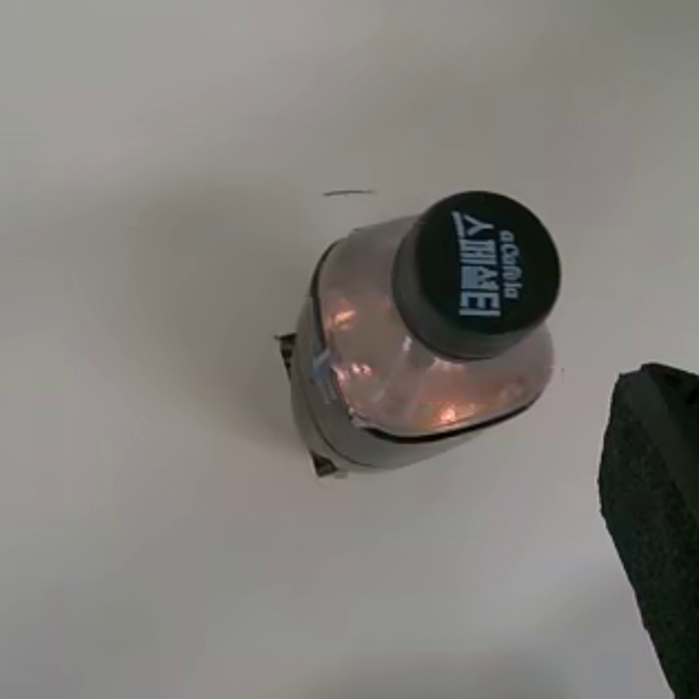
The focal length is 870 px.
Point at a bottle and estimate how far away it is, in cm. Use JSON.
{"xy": [420, 338], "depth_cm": 21.7}
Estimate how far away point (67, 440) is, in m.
0.341
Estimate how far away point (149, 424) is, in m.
0.348
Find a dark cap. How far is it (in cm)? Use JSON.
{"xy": [478, 260], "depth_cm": 20.6}
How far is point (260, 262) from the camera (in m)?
0.377
